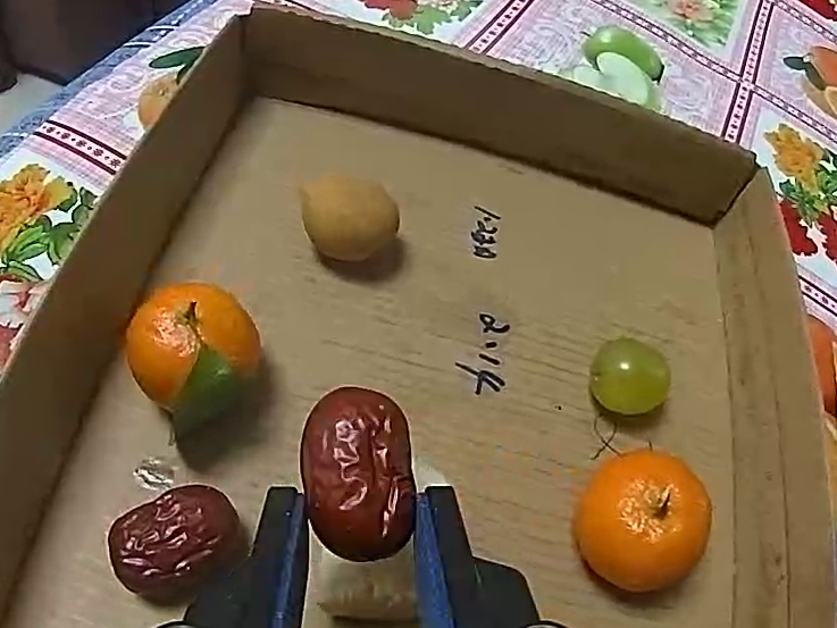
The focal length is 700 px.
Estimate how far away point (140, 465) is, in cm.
17.5
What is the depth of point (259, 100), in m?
0.257
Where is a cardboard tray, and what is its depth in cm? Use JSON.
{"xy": [629, 220], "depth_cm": 24.7}
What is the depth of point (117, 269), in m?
0.189
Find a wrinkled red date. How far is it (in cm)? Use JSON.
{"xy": [358, 442], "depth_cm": 11.9}
